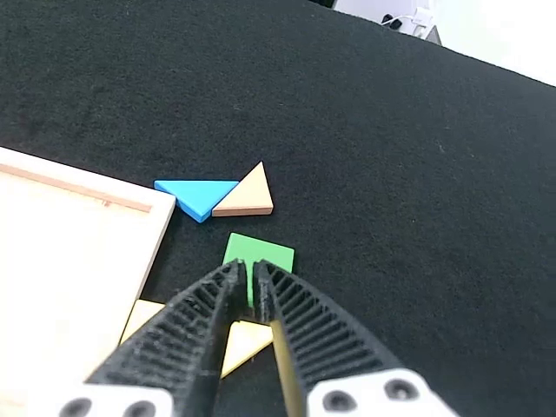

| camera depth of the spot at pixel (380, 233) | 23.3 cm |
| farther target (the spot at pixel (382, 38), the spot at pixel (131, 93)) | the spot at pixel (382, 38) |
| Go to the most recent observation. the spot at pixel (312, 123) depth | 27.0 cm |
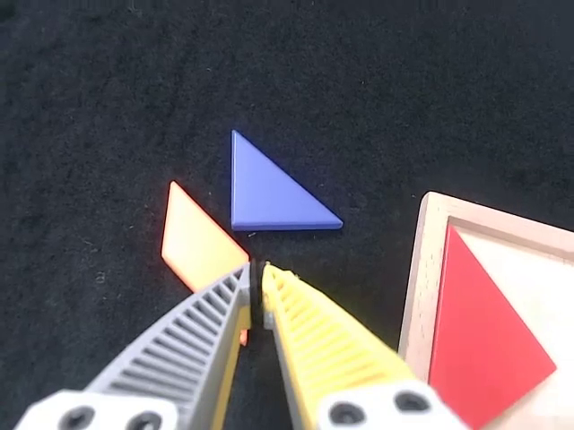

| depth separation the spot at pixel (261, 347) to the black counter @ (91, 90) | 4.4 cm |
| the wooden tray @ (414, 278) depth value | 17.6 cm |
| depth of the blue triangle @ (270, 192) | 18.6 cm |
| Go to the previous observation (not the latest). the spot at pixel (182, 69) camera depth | 26.8 cm |
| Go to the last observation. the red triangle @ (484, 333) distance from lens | 16.6 cm |
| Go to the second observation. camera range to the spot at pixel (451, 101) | 21.7 cm |
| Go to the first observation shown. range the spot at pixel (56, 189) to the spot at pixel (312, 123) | 16.0 cm |
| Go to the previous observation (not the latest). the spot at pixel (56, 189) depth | 20.0 cm |
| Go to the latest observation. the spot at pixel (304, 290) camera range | 12.1 cm |
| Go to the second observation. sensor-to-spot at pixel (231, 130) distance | 20.5 cm |
